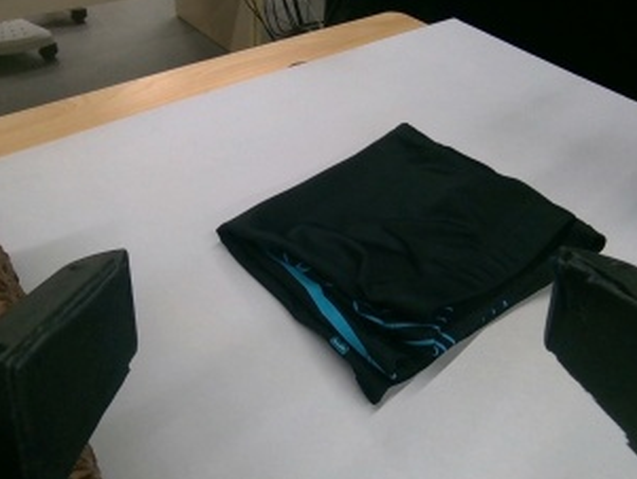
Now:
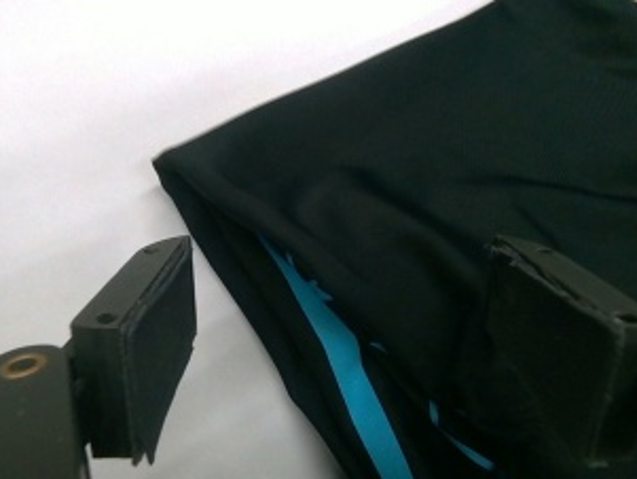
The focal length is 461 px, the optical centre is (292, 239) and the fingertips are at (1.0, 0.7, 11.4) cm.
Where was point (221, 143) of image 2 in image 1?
[251, 215]
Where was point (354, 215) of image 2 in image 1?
[312, 236]
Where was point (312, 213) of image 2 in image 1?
[294, 235]
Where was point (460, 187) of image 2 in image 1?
[358, 224]
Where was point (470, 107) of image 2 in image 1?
[362, 191]
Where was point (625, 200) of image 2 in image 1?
[433, 221]
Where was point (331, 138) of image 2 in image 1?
[299, 210]
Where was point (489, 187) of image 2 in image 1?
[372, 222]
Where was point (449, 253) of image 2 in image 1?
[353, 244]
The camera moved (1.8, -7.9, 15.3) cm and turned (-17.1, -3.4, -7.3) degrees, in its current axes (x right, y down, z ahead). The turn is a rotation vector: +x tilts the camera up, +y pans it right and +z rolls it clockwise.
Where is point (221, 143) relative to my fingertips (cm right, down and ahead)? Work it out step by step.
Match in image 1: (251, 215)
Lens distortion: small
Without the rotation = (251, 215) rotated by (17.1, 3.4, 7.3) degrees = (290, 67)
Disparity in y = 67 − 143 = -76 px
Pixels from centre = 67 − 239 = -172 px
Depth = (focal length × move down − pixels from centre × move ahead) / disparity = (461 × (-7.9) − (-172) × 15.3) / (-76) = (-3641.9 − (-2631.6)) / (-76) = -1010.3 / (-76) = 13.3 cm
Right of the camera = (x − centre x) × depth / focal length = (221 − 292) × 13.3 / 461 = -2.0 cm
Down from the camera = (y − centre y) × depth / focal length = (143 − 239) × 13.3 / 461 = -2.8 cm
From the fingertips = (right, down, depth) − fingertips = (-2.0, -2.8, 13.3) − (1.0, 0.7, 11.4) = (-3.0, -3.5, 1.9) cm
Would the fingertips close on that exact spot? no
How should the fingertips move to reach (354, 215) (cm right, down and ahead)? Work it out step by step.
Match in image 1: (312, 236)
Lens distortion: small
Without the rotation = (312, 236) rotated by (17.1, 3.4, 7.3) degrees = (351, 98)
Disparity in y = 98 − 215 = -117 px
Pixels from centre = 98 − 239 = -141 px
Depth = (focal length × move down − pixels from centre × move ahead) / disparity = (461 × (-7.9) − (-141) × 15.3) / (-117) = (-3641.9 − (-2157.3)) / (-117) = -1484.6 / (-117) = 12.7 cm
Right of the camera = (x − centre x) × depth / focal length = (354 − 292) × 12.7 / 461 = 1.7 cm
Down from the camera = (y − centre y) × depth / focal length = (215 − 239) × 12.7 / 461 = -0.7 cm
From the fingertips = (right, down, depth) − fingertips = (1.7, -0.7, 12.7) − (1.0, 0.7, 11.4) = (0.7, -1.4, 1.3) cm
Would the fingertips close on that exact spot? no
